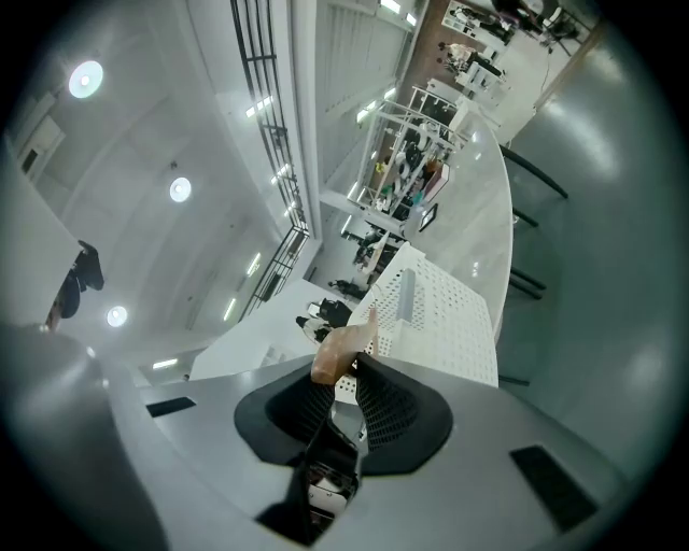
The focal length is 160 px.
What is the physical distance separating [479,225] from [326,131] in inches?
127.28

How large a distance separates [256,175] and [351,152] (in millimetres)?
3086

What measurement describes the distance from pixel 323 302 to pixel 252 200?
17.412 ft

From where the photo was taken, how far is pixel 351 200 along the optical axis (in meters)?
3.375

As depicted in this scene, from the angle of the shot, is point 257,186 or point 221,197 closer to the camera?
point 221,197

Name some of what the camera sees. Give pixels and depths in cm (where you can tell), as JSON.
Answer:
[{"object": "hanger", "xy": [340, 348]}, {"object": "basket", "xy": [441, 313], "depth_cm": 19.9}]

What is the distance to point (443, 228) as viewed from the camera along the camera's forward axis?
62.4 cm

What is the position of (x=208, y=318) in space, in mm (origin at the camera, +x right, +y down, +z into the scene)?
(-5061, 1606, 4920)

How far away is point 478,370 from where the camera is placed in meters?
0.166

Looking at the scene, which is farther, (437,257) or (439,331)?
(437,257)

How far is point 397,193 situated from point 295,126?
6.629 ft

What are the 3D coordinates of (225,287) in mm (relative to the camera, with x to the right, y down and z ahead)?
(-4537, 499, 5406)

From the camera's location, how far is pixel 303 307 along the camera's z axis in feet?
11.786

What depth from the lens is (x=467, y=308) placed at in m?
0.230

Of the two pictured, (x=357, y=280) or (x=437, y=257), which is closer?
(x=437, y=257)

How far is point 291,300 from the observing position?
363.5 cm

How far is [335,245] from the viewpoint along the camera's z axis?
6.018m

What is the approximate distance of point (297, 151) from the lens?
7.780 feet
